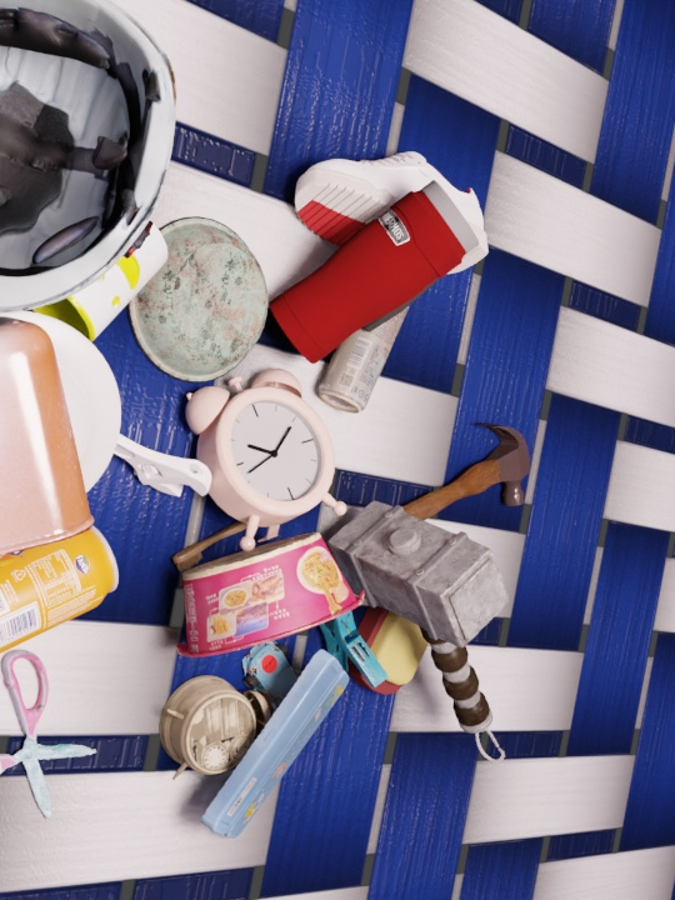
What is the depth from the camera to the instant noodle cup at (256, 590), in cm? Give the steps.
Edge pixels: (178, 648), (361, 598)
Physical size across the line of sight ≈ 18.0 cm
Apparent size = √((361 − 178)² + (648 − 598)²) = 190 px
Focal length ≈ 1150 px
Distance from the camera = focal length × physical size / apparent size = 1150 × 18.0 / 190 = 108.9 cm
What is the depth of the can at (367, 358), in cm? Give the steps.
Edge pixels: (405, 306), (356, 412)
Physical size across the line of sight ≈ 12.4 cm
Apparent size = √((405 − 356)² + (412 − 306)²) = 117 px
Distance from the camera = focal length × physical size / apparent size = 1150 × 12.4 / 117 = 121.9 cm
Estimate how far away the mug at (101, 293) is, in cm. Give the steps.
Edge pixels: (44, 314), (159, 230)
Physical size across the line of sight ≈ 12.3 cm
Apparent size = √((159 − 44)² + (314 − 230)²) = 142 px
Distance from the camera = focal length × physical size / apparent size = 1150 × 12.3 / 142 = 99.6 cm
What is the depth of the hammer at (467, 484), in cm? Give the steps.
Edge pixels: (323, 532), (524, 499)
Physical size across the line of sight ≈ 23.3 cm
Apparent size = √((524 − 323)² + (532 − 499)²) = 204 px
Distance from the camera = focal length × physical size / apparent size = 1150 × 23.3 / 204 = 131.3 cm
